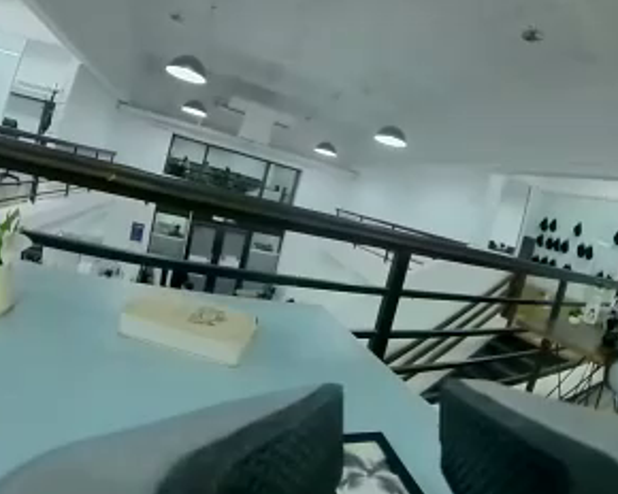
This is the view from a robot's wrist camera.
Question: Give a pixel on a flat beige box, and its distance along the optical axis in feet.
Answer: (x=188, y=328), 1.8 feet

Question: Determine whether the point at (x=563, y=228) is positioned at a distance of less than 26 feet from the camera. Write 1 for yes and 0 for no.
Answer: 1

Question: What is the direct line distance between the point at (x=467, y=348) and the point at (x=535, y=326), in feet?
Answer: 8.1 feet

